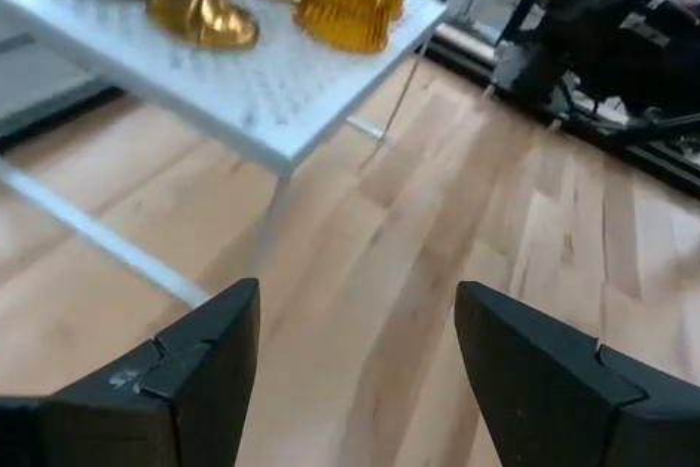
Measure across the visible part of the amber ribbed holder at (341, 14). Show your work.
Actual size: about 5.9 cm
Edges: (299, 4), (387, 4)
Apparent size = 387 - 299 = 88 px
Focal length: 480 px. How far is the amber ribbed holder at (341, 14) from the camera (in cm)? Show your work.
Depth = focal length * actual size / apparent size = 480 * 5.9 / 88 = 32.2 cm
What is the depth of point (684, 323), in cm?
48.9
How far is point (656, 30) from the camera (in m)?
0.493
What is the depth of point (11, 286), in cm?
30.9
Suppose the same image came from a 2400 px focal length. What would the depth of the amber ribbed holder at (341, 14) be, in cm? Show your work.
Depth = focal length * actual size / apparent size = 2400 * 5.9 / 88 = 160.9 cm
